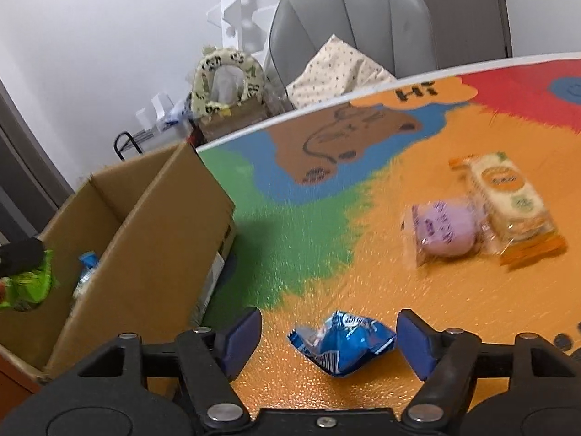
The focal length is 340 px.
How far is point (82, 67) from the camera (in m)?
1.66
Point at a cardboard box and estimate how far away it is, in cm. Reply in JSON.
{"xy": [155, 216], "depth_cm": 20.7}
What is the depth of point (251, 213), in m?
0.33
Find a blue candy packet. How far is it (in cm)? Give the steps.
Pixel: (348, 340)
Endpoints: (308, 358), (375, 320)
Span in pixels = √((375 − 308)² + (358 − 320)²) = 77 px
Actual span ≈ 3.8 cm
Distance from the camera = focal length × actual span ÷ span in pixels = 340 × 3.8 ÷ 77 = 16.8 cm
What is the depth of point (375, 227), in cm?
26.2
